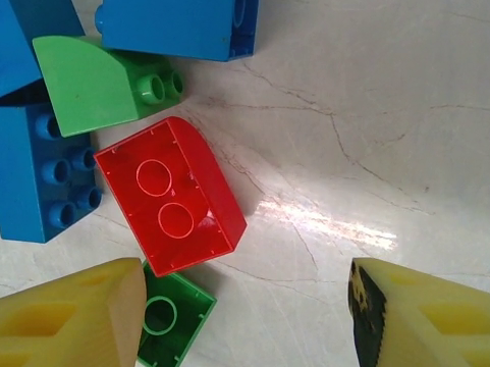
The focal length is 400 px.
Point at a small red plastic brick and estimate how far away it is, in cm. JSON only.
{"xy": [170, 195], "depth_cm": 13.4}
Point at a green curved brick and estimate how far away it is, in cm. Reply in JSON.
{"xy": [102, 83], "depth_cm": 11.9}
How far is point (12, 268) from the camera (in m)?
0.185
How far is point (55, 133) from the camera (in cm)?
13.5
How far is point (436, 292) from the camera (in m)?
0.071
